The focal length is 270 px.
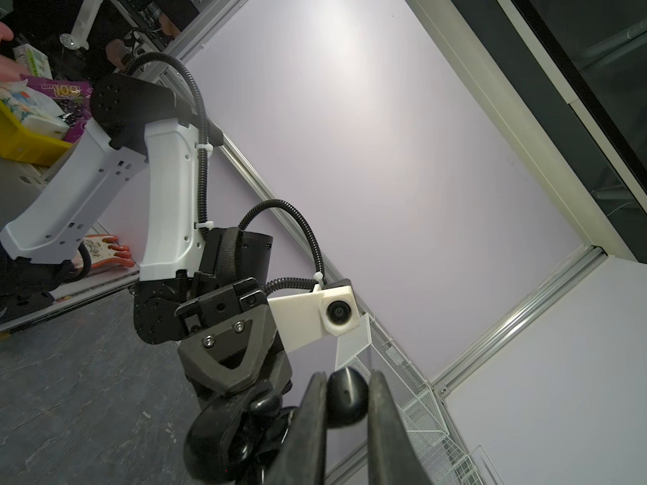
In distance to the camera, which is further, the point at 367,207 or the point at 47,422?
the point at 367,207

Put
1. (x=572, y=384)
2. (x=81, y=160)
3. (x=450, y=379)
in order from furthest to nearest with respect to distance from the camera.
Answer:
1. (x=450, y=379)
2. (x=572, y=384)
3. (x=81, y=160)

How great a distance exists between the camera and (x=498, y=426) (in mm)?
557

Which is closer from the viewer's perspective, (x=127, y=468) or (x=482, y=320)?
(x=127, y=468)

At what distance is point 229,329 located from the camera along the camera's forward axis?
0.186 metres

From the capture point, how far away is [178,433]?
546 mm

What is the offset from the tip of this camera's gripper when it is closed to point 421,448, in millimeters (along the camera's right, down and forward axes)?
(210, 369, 491)

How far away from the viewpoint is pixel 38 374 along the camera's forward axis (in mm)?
446

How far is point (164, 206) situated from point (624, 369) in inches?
30.75

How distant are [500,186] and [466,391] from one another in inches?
19.73

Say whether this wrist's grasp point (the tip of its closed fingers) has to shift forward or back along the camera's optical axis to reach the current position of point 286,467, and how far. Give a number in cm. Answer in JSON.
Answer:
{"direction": "back", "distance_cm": 3.5}

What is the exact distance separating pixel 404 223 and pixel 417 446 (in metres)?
0.472

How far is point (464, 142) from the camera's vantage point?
0.658 m

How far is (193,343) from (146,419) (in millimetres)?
470

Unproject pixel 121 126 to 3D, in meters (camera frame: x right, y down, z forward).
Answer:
(-0.231, -0.126, 0.329)

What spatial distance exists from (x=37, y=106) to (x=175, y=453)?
2.432 ft

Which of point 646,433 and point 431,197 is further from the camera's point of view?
point 431,197

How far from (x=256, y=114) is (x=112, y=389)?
588 millimetres

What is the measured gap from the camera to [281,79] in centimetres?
65.0

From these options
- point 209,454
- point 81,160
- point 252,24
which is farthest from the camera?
point 252,24

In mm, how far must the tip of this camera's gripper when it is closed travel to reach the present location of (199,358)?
116

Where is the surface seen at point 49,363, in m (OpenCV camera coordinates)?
(-0.429, 0.177, 0.467)

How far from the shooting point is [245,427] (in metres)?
0.135

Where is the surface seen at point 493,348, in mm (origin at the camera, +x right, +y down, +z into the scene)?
(458, 265, 703)

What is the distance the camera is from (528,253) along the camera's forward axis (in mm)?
694

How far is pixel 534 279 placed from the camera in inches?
27.70

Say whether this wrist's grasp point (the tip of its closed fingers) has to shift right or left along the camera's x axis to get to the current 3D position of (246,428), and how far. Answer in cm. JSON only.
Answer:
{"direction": "left", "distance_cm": 4.4}
